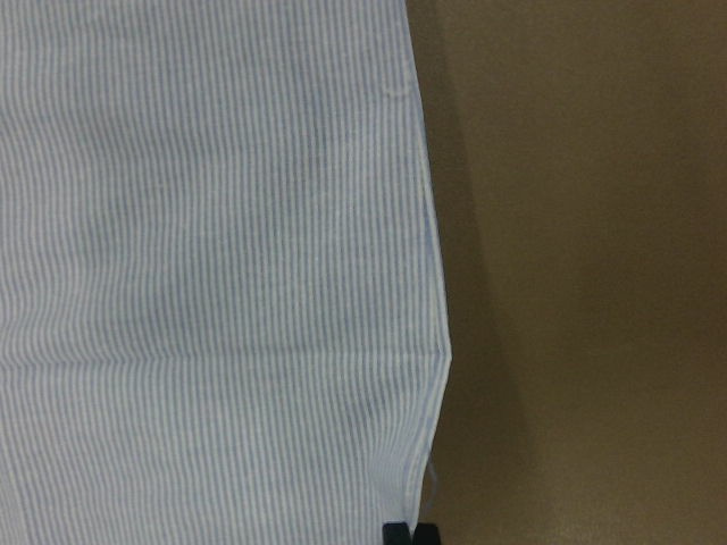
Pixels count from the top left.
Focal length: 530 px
Could you estimate how far point (486, 489) is from the camera? Roughly is fine. Tell me briefly.
Somewhere near 18 cm.
Distance of point (322, 30) relative to point (113, 409)? Roughly is fine. Tell me briefly.
I get 15 cm.
Calculate the distance from point (486, 489) to point (299, 110). Roughly is fine. Tell me briefly.
They're about 14 cm apart.
Range to point (356, 47)? Roughly is fine. Tell me briefly.
That's 17 cm.
Compute the depth of point (136, 345) in camera coordinates. Roughly is fine. Tell me briefly.
Roughly 18 cm.
does point (113, 409) exceed 7.4 cm in distance from the camera
Return a boolean.
true
Could you estimate how far point (322, 30) is from the camera? Roughly is fine. Tell me briefly.
Looks like 17 cm.
